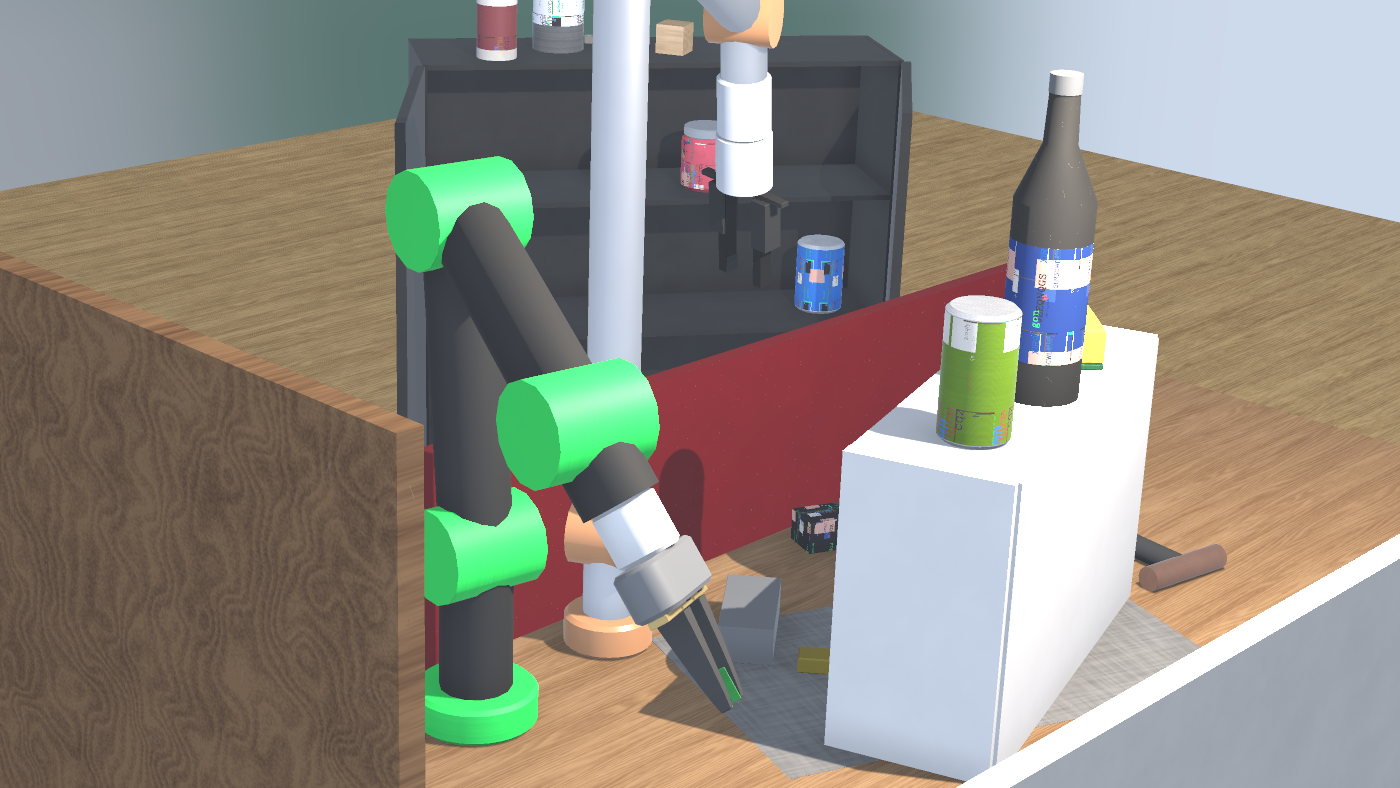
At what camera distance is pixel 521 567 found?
6.596 ft

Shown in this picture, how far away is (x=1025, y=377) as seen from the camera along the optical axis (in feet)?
6.827

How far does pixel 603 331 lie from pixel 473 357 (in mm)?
191

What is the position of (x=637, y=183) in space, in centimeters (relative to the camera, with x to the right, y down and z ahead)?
(-5.6, -19.0, 205.9)

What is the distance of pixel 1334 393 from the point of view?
5.212 metres

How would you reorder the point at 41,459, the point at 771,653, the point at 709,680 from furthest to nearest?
the point at 771,653
the point at 709,680
the point at 41,459

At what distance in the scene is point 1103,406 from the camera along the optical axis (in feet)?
6.966

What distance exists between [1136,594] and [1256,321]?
3.462 m

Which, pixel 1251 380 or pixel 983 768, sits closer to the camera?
pixel 983 768

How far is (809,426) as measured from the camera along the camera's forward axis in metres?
2.767

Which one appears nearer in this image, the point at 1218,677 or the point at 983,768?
the point at 1218,677

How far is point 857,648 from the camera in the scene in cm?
201.4

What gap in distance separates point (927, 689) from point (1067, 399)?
0.304m

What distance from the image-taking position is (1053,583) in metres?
2.069

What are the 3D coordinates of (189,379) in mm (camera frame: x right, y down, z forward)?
(-315, -9, 1408)

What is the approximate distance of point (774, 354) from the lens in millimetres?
2679

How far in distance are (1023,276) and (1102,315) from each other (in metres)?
3.716

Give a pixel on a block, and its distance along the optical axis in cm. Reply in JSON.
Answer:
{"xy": [750, 618], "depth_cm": 221.3}
